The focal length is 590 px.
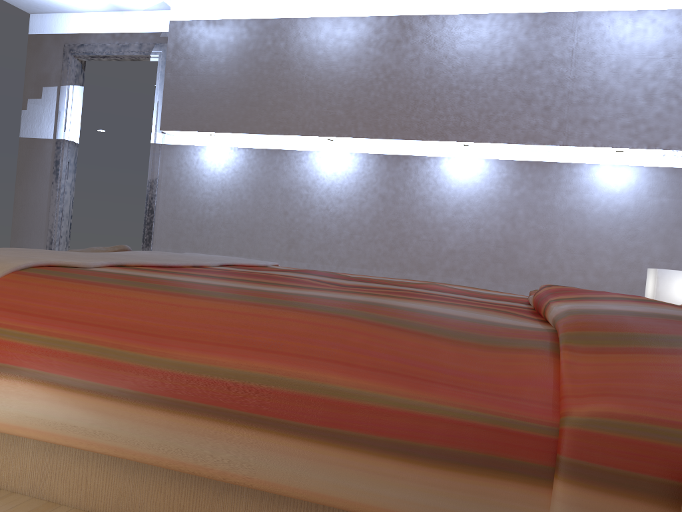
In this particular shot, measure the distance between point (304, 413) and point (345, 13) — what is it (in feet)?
11.8

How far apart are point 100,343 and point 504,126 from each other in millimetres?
3146

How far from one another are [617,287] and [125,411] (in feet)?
11.2

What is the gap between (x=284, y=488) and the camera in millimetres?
1078

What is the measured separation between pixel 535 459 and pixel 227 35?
4.05 meters

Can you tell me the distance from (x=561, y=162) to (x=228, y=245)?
246cm

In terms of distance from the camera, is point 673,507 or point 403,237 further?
point 403,237

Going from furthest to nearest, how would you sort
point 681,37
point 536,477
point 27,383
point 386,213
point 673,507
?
point 386,213, point 681,37, point 27,383, point 536,477, point 673,507

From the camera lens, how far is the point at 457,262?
4.06 m

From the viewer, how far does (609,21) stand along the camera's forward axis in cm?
360

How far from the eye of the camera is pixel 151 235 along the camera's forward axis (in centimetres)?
474

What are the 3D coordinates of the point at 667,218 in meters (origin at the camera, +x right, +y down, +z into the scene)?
(2.04, -0.24, 3.69)

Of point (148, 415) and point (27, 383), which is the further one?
point (27, 383)

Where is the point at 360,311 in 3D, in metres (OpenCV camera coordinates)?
(0.04, 0.12, 1.24)

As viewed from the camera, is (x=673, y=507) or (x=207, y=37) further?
(x=207, y=37)

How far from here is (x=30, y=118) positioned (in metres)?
5.11

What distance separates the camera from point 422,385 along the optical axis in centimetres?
104

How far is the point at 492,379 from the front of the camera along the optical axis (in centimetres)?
105

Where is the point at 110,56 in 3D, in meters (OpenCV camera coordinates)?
(-1.92, -1.66, 4.91)

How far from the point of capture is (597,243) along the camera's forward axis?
3803mm

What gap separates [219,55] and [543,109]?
2.33 m

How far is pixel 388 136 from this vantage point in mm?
3981

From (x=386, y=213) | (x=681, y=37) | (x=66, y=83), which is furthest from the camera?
(x=66, y=83)
